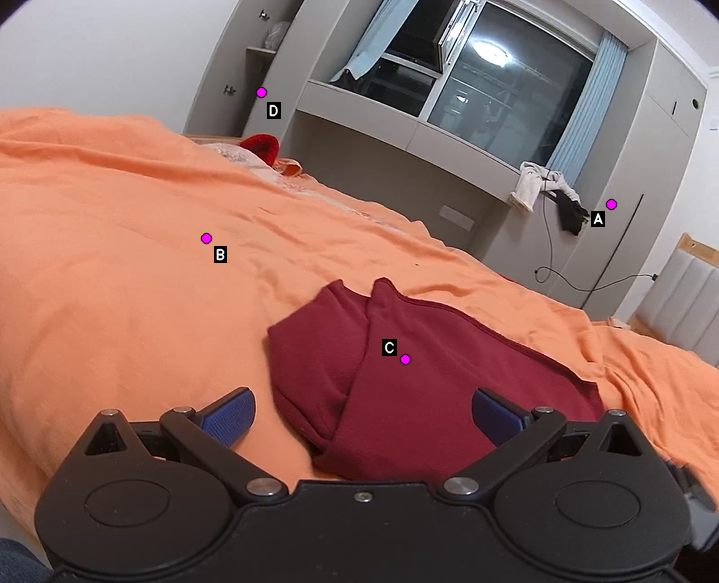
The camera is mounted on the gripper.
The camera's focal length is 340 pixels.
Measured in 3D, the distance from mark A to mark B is 2.126 metres.
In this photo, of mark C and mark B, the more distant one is mark B.
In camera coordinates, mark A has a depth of 1.557 metres.
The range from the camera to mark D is 1.638 metres.
